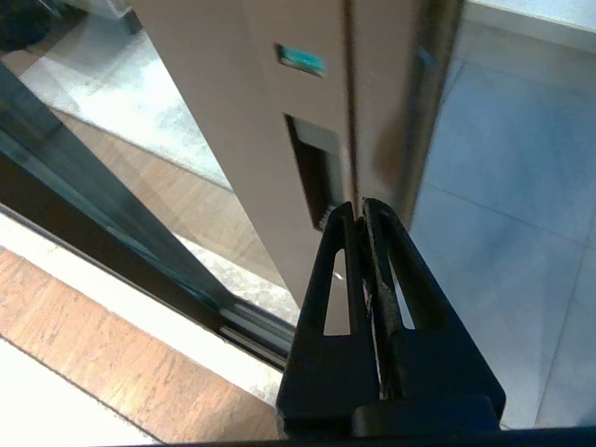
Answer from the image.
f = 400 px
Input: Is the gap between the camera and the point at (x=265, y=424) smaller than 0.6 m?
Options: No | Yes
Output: No
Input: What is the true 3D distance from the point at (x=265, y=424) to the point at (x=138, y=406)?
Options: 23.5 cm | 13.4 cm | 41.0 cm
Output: 41.0 cm
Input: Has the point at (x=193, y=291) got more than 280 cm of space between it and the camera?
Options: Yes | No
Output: No
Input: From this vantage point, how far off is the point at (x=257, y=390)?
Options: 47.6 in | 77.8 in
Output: 47.6 in
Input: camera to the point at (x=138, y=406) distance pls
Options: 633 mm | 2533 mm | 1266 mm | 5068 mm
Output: 1266 mm
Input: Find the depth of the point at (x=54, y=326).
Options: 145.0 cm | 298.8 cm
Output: 145.0 cm
